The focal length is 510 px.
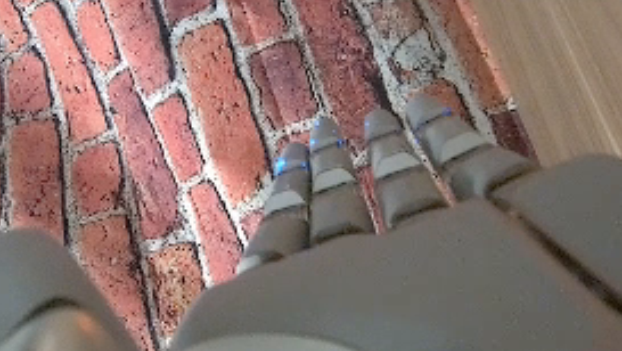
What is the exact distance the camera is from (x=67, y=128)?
618 millimetres

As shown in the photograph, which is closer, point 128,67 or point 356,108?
point 356,108

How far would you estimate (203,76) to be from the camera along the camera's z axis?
53.6cm

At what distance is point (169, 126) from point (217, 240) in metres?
0.126

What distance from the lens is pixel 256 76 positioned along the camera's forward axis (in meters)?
0.534

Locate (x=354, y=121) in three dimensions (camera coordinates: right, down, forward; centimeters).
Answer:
(4.1, -5.2, 52.1)

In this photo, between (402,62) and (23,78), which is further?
(23,78)

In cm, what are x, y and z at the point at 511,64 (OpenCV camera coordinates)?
(18.6, -9.8, 49.7)

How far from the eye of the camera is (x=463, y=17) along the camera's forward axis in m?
0.553

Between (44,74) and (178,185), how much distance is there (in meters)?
0.254

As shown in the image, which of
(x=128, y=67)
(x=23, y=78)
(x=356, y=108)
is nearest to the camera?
(x=356, y=108)

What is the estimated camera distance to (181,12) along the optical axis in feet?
1.801

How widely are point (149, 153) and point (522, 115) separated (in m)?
0.406

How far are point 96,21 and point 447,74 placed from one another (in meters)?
0.410

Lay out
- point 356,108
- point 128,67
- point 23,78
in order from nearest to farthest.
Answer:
point 356,108
point 128,67
point 23,78

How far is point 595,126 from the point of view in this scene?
1.253 feet

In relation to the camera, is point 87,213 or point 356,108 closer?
point 356,108

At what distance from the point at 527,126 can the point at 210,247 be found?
342mm

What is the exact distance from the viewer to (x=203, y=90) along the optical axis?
0.534m

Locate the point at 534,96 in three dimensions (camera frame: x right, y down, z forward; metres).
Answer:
(0.194, -0.066, 0.470)

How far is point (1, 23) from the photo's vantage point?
0.646 m

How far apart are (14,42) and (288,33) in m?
0.401

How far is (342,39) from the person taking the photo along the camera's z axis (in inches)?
21.09
